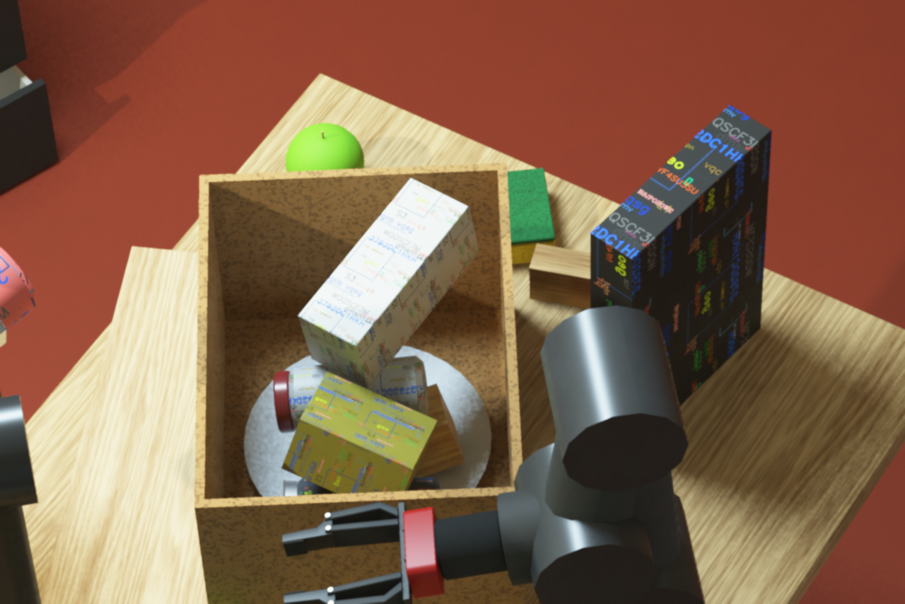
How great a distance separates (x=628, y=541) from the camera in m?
3.244

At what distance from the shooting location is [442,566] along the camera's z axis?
129.82 inches

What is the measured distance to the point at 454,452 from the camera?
12.052ft

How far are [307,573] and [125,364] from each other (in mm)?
406

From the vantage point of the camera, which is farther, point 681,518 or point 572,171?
point 572,171

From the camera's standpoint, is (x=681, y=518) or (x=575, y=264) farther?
(x=575, y=264)

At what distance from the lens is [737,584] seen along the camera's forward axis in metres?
3.631

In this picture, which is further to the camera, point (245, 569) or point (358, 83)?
point (358, 83)

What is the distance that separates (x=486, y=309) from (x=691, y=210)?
36.9cm

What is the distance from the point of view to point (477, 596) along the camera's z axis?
11.665 ft

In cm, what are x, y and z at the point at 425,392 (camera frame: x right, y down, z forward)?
(-2.6, 8.7, 361.4)

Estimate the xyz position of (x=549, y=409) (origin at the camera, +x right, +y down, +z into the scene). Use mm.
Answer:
(97, 108, 3770)

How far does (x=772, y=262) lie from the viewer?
480.6cm

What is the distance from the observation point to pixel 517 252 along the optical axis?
3873mm

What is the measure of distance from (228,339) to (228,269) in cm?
8.6

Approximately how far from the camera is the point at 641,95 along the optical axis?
499.1 cm

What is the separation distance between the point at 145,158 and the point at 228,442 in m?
1.255
